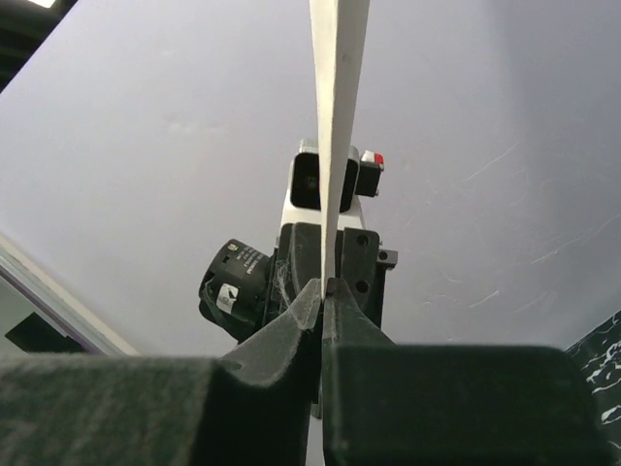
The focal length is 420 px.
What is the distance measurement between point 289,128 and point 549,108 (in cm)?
41.5

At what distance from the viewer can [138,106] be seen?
0.706 meters

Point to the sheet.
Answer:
(337, 97)

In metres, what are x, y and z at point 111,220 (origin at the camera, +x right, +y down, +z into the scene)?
(-0.343, -0.021, 0.757)

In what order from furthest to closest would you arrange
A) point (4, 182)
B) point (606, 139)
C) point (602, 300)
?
point (4, 182) > point (602, 300) > point (606, 139)

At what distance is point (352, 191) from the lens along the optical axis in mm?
281

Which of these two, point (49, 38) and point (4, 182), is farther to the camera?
point (4, 182)

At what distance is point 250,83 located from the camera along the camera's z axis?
0.677 metres

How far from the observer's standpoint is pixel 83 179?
2.442ft

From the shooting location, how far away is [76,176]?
74.5 centimetres

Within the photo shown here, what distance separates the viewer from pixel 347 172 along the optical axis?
27.7cm

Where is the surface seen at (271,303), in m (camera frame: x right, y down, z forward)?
(-0.029, 0.053, 0.318)

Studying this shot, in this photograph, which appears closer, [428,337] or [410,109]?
[410,109]

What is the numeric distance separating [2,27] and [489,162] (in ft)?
9.154

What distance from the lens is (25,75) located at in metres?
0.714

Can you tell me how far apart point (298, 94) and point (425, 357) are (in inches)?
26.73

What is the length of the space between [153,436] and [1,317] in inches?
143.04

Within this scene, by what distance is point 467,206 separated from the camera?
26.92 inches
